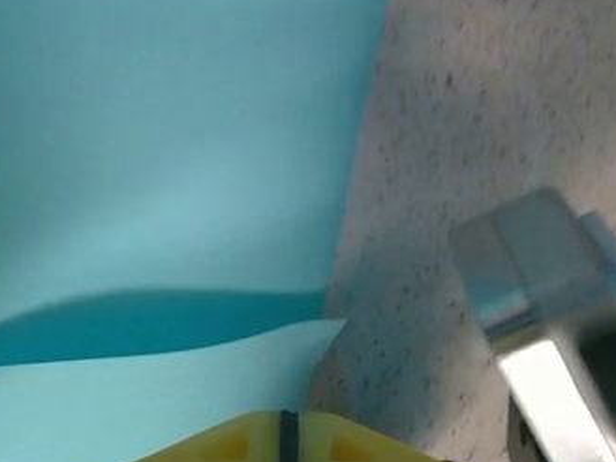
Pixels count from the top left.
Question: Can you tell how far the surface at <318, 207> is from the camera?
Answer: 16.7 centimetres

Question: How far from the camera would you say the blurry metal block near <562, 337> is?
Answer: 11.0 centimetres

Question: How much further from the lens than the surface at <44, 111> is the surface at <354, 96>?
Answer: 5.6 centimetres

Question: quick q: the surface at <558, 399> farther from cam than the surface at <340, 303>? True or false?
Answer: False

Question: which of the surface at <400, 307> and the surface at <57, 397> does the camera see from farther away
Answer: The surface at <400, 307>

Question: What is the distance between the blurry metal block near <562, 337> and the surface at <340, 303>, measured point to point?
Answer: 7.8 centimetres

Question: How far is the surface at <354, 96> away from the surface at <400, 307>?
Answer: 6.4 centimetres

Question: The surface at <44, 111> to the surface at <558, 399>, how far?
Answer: 9.0 centimetres

